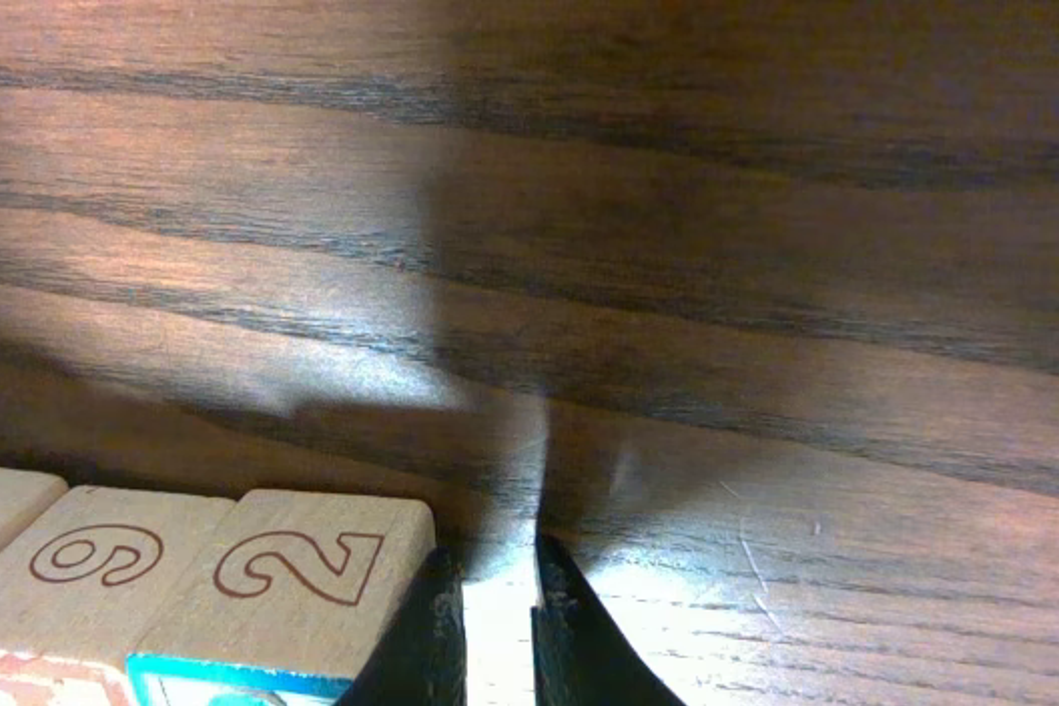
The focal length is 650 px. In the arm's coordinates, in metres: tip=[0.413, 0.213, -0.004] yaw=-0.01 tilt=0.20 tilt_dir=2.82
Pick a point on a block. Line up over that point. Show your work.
Block: pixel (255, 648)
Going straight down, the gripper lands at: (479, 578)
Gap right in the image ≈ -0.020 m
Gap up in the image ≈ 0.010 m, after correcting for the viewing angle (in raw pixels, the point is below the landing spot)
Image right, in the arm's axes = (cos(yaw), sin(yaw)) = (cos(-0.01), sin(-0.01)) = (1.000, -0.010)
Image up, in the arm's axes = (-sin(yaw), cos(yaw)) = (0.010, 1.000)
Move = gap right · image right + gap up · image up = -0.020 · (1.000, -0.010) + 0.010 · (0.010, 1.000) = (-0.020, 0.010) m
New position = tip + move = (0.413, 0.213) + (-0.020, 0.010) = (0.393, 0.223) m
Length of the move = √((-0.020)² + 0.010²) = 0.022 m
Already lined up (within 0.02 m)? 0.022 ≥ 0.02, so no
